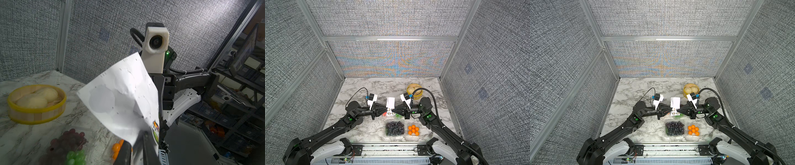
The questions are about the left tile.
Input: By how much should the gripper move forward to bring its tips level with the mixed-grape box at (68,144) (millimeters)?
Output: 101
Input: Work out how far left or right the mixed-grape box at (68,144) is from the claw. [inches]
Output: 7.6 to the left
